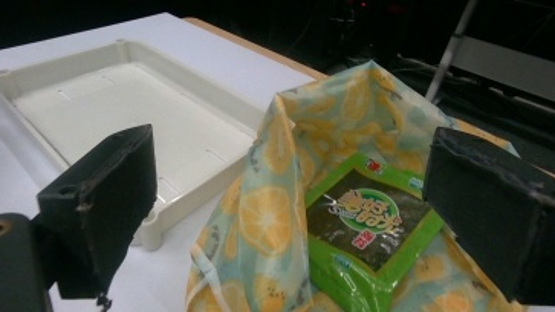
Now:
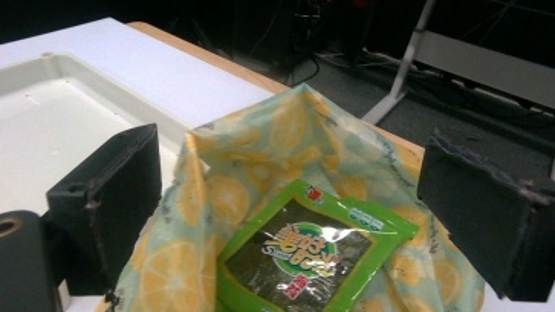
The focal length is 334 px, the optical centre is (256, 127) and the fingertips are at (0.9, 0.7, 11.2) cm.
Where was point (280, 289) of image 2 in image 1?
[349, 241]
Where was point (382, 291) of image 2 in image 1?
[442, 251]
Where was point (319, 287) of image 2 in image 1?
[385, 241]
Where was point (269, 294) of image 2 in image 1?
[340, 244]
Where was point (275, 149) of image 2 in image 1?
[343, 119]
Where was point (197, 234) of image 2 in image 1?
[289, 177]
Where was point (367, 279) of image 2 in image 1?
[430, 236]
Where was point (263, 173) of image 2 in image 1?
[325, 147]
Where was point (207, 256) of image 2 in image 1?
[299, 193]
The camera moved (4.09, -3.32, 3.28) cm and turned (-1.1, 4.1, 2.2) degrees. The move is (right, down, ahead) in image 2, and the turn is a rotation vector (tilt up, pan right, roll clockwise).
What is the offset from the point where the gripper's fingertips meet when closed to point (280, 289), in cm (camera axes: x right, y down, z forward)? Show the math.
In image 1: (349, 241)
Lens distortion: small
Without the rotation = (349, 241) rotated by (1.1, -4.1, -2.2) degrees = (327, 229)
Parallax in y = 229 − 289 = -60 px
Pixels from centre = 229 − 127 = 102 px
Depth = (focal length × move down − pixels from centre × move ahead) ÷ parallax = (334 × (-3.32) − 102 × 3.28) ÷ (-60) = (-1108.88 − 334.56) ÷ (-60) = -1443.44 ÷ (-60) = 24.1 cm
Right of the camera = (x − centre x) × depth ÷ focal length = (280 − 256) × 24.1 ÷ 334 = 1.7 cm
Down from the camera = (y − centre y) × depth ÷ focal length = (289 − 127) × 24.1 ÷ 334 = 11.7 cm
From the fingertips = (right, down, depth) − fingertips = (1.7, 11.7, 24.1) − (0.9, 0.7, 11.2) = (0.8, 11.0, 12.9) cm
Between the fingers? no
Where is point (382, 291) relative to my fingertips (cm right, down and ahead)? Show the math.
In image 1: (442, 251)
Lens distortion: small
Without the rotation = (442, 251) rotated by (1.1, -4.1, -2.2) degrees = (415, 233)
Parallax in y = 233 − 291 = -58 px
Pixels from centre = 233 − 127 = 106 px
Depth = (focal length × move down − pixels from centre × move ahead) ÷ parallax = (334 × (-3.32) − 106 × 3.28) ÷ (-58) = (-1108.88 − 347.68) ÷ (-58) = -1456.56 ÷ (-58) = 25.1 cm
Right of the camera ≈ 9.7 cm
Down from the camera ≈ 12.5 cm
From the fingertips = (right, down, depth) − fingertips = (9.7, 12.5, 25.1) − (0.9, 0.7, 11.2) = (8.8, 11.8, 13.9) cm
Between the fingers? no
